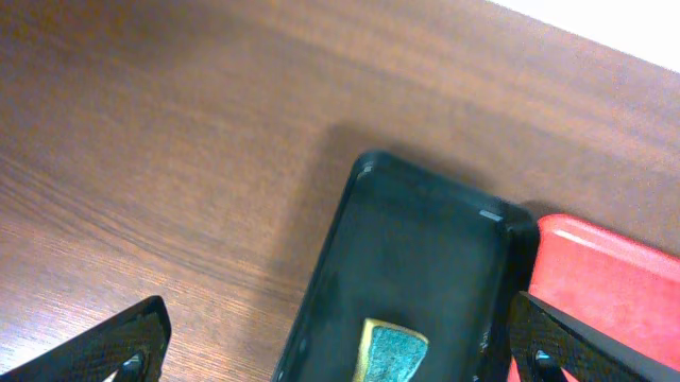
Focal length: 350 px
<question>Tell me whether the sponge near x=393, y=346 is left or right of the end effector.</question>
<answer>Right.</answer>
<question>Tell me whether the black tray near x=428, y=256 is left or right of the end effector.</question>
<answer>Right.</answer>
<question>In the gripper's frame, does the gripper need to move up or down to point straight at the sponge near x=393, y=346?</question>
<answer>Down.</answer>
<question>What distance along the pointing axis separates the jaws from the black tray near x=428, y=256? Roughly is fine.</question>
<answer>21 centimetres.</answer>
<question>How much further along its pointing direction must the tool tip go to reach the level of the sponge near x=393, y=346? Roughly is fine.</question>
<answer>13 centimetres.</answer>
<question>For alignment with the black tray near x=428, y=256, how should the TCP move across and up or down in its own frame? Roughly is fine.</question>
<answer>Right 9 centimetres / down 14 centimetres.</answer>
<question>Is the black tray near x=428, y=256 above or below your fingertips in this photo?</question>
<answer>Above.</answer>
